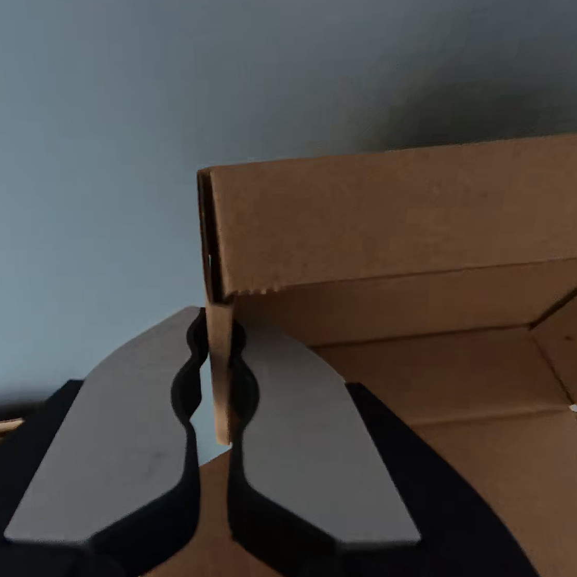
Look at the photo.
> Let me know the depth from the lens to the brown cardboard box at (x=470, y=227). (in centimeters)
9.8
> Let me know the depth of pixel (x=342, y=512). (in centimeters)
6.5
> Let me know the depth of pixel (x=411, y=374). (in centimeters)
19.3
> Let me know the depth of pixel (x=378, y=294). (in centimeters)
16.7
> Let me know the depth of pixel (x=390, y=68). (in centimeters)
14.9
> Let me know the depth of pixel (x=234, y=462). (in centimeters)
7.1
